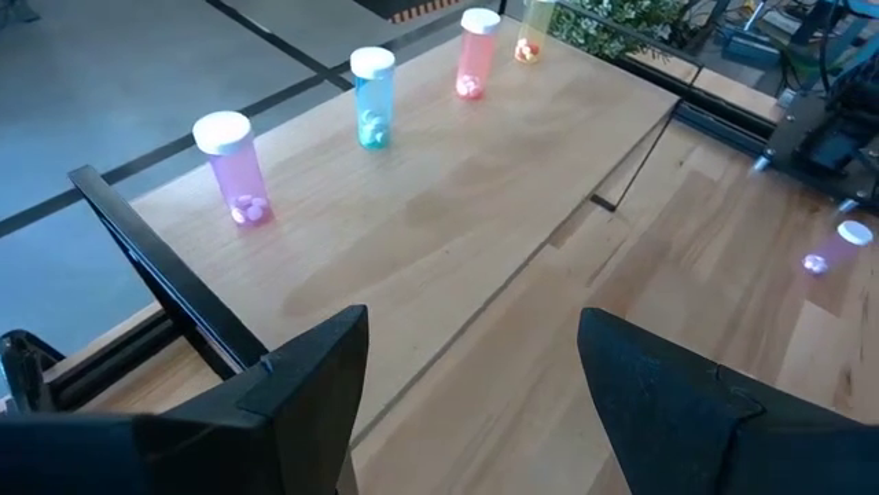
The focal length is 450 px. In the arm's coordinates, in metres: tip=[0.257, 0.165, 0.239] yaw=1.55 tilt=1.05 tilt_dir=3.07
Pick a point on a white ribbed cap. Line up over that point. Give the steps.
White ribbed cap: pixel (484, 21)
Spot straight below the gripper: (444, 453)
Gap right in the image ≈ 0.023 m
Gap up in the image ≈ 0.276 m
Image right, in the arm's axes = (cos(yaw), sin(yaw)) = (cos(1.55), sin(1.55)) = (0.021, 1.000)
Image up, in the arm's axes = (-sin(yaw), cos(yaw)) = (-1.000, 0.021)
Move = gap right × image right + gap up × image up = 0.023 × (0.021, 1.000) + 0.276 × (-1.000, 0.021) = (-0.276, 0.029) m
Target = tip + move = (0.257, 0.165) + (-0.276, 0.029) = (-0.019, 0.194) m
Distance to move = √((-0.276)² + 0.029²) = 0.278 m
Lined up before the move (within 0.02 m)? 0.278 ≥ 0.02, so no
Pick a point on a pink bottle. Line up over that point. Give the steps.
Pink bottle: pixel (221, 129)
Spot straight below the gripper: (444, 453)
Gap right in the image ≈ -0.114 m
Gap up in the image ≈ 0.128 m
Image right, in the arm's axes = (cos(yaw), sin(yaw)) = (cos(1.55), sin(1.55)) = (0.021, 1.000)
Image up, in the arm's axes = (-sin(yaw), cos(yaw)) = (-1.000, 0.021)
Move = gap right × image right + gap up × image up = -0.114 × (0.021, 1.000) + 0.128 × (-1.000, 0.021) = (-0.130, -0.111) m
Target = tip + move = (0.257, 0.165) + (-0.130, -0.111) = (0.127, 0.054) m
Distance to move = √((-0.130)² + (-0.111)²) = 0.171 m
Lined up before the move (within 0.02 m)? 0.171 ≥ 0.02, so no
